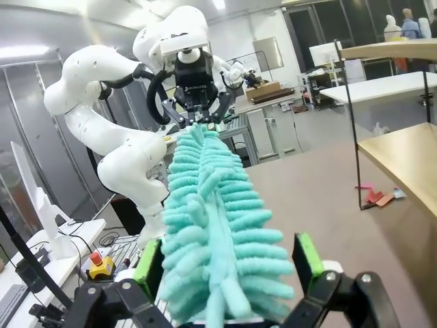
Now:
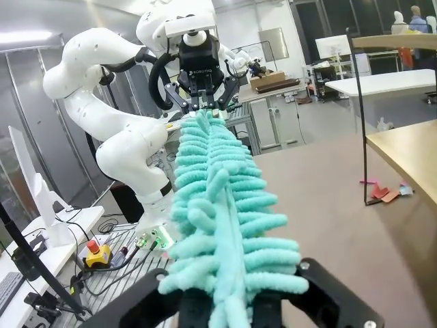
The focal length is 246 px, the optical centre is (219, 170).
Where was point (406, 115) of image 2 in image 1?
[402, 119]
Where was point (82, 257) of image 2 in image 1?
[86, 269]
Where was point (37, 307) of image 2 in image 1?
[42, 318]
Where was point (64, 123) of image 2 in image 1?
[63, 137]
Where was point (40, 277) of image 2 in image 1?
[45, 287]
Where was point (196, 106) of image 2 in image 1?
[193, 120]
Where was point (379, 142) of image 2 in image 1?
[370, 148]
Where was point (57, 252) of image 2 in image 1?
[61, 264]
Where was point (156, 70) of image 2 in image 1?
[153, 87]
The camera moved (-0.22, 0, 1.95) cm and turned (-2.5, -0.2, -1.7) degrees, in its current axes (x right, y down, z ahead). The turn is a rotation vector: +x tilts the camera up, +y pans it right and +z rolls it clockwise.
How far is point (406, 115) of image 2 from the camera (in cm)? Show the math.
Match in image 1: (402, 119)
Lens distortion: too large to triangulate
Depth by eye ≈ 257.2 cm
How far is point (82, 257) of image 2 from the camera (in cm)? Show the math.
Match in image 1: (86, 269)
Lens distortion: too large to triangulate
Depth by eye ≈ 76.2 cm
